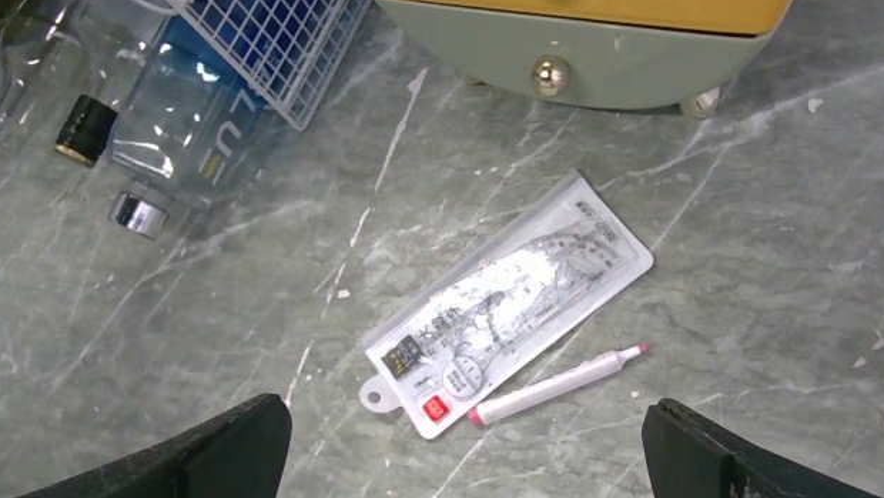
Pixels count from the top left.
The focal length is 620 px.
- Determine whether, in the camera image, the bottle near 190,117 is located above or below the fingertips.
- Above.
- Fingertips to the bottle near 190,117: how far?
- 38 cm.
